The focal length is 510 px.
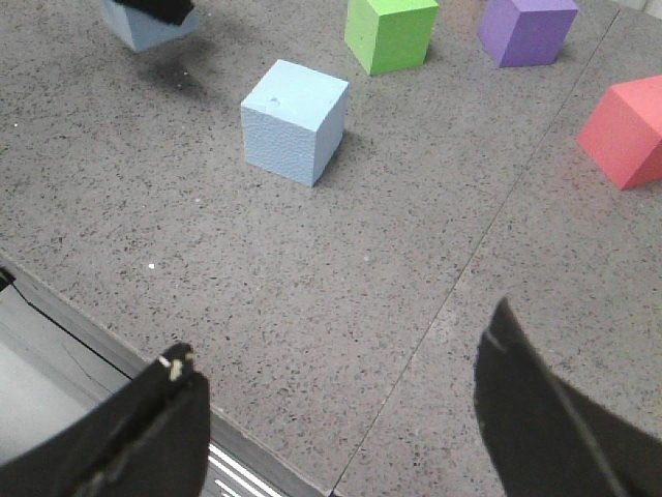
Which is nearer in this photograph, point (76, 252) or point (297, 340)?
point (297, 340)

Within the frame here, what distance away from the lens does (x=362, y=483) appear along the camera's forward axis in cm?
27.9

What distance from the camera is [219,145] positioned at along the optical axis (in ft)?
1.374

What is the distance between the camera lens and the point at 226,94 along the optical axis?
0.456 metres

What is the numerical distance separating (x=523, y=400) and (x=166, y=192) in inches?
13.42

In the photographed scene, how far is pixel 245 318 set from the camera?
33.1cm

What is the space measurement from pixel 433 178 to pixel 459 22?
237 mm

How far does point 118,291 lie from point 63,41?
0.283 metres

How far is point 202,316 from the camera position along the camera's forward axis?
32.9cm

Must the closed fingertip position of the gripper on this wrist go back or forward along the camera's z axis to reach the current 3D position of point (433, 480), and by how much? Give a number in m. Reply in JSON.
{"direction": "forward", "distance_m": 0.167}

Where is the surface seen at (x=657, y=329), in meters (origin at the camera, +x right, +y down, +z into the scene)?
(0.225, 0.064, 0.350)

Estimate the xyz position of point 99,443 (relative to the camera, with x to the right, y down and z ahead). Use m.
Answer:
(-0.033, 0.030, 0.075)

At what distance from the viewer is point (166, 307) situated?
13.03 inches

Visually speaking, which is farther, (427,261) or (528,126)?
(528,126)

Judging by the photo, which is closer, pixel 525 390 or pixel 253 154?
pixel 525 390

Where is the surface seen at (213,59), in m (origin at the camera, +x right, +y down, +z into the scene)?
(-0.108, -0.167, 0.483)

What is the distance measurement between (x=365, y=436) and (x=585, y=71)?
43.3 centimetres

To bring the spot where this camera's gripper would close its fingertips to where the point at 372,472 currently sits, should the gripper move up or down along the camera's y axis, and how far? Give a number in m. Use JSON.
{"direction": "down", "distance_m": 0.098}

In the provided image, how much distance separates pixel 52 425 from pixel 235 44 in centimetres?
91.7

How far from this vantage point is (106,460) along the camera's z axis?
0.072m

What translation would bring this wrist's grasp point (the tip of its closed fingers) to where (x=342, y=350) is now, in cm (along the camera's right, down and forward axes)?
(0.7, 4.0, 20.7)

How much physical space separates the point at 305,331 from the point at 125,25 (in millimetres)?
283

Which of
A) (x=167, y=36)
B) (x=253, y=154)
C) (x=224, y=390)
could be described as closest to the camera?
(x=224, y=390)

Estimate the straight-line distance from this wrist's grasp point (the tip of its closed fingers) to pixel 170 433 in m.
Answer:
0.039

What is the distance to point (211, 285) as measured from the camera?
34.3cm

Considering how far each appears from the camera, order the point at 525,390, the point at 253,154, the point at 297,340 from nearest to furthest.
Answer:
the point at 525,390
the point at 297,340
the point at 253,154

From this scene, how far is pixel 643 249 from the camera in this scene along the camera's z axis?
391 mm
